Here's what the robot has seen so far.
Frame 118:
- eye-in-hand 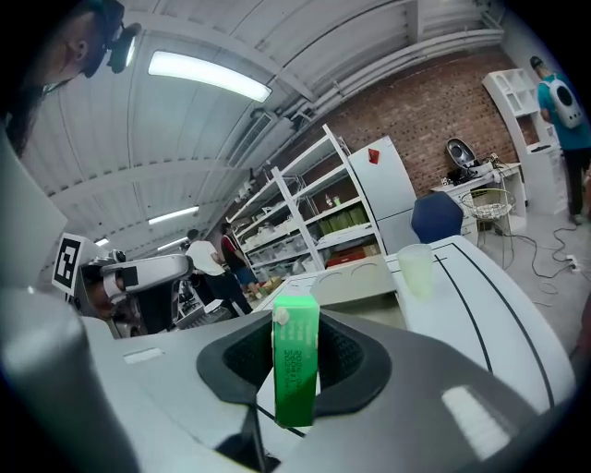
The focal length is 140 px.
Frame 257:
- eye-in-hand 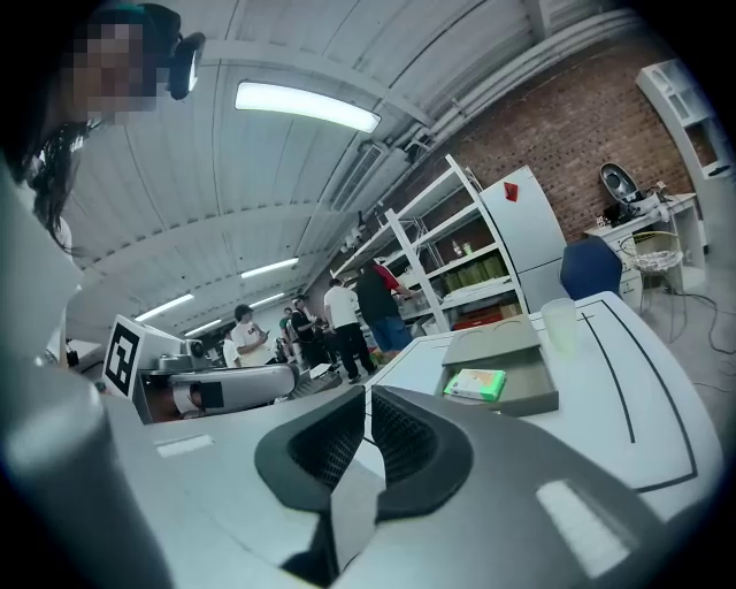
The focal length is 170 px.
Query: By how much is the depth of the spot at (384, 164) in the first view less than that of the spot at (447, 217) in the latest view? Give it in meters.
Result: 0.91
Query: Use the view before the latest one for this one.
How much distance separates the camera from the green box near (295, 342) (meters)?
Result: 0.08
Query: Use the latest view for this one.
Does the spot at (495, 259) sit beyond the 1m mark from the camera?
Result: yep
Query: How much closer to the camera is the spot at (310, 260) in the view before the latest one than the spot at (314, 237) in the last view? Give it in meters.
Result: 1.24
